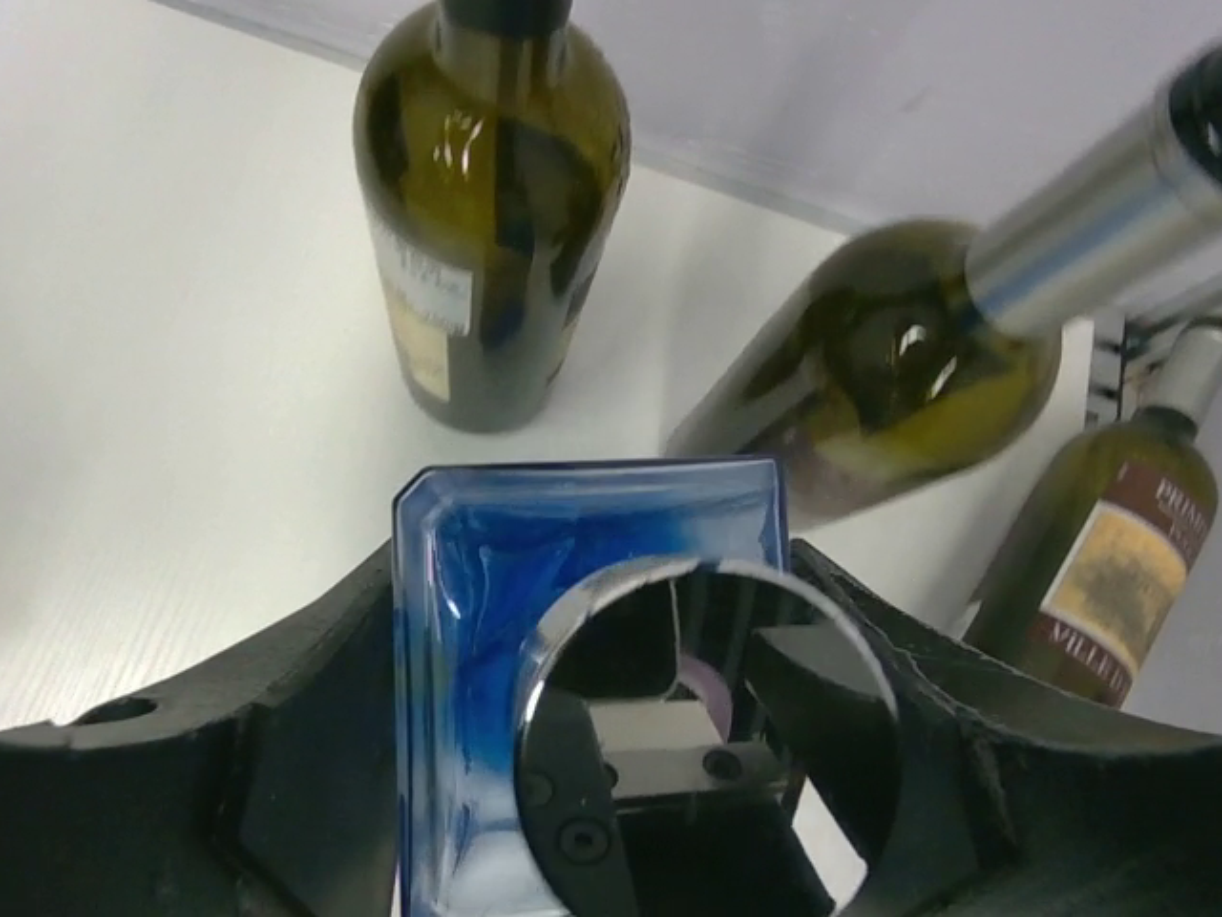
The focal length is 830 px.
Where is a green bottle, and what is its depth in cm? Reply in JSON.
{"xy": [493, 132], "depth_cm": 19.2}
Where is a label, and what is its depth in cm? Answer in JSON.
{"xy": [1117, 583], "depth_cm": 34.8}
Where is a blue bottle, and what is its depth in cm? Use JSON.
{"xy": [510, 530], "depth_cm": 11.2}
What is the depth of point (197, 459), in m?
0.36
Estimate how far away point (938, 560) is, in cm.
41.6
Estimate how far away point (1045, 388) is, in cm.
21.2
